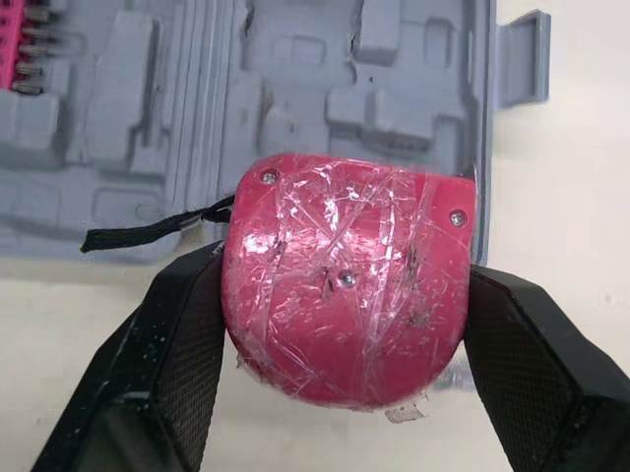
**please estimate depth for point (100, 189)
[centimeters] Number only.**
14.7

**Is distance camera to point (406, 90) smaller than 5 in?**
no

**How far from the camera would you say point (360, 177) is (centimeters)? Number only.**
9.3

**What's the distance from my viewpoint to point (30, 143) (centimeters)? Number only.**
14.2

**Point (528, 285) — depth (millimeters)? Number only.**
79

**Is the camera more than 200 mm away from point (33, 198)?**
no

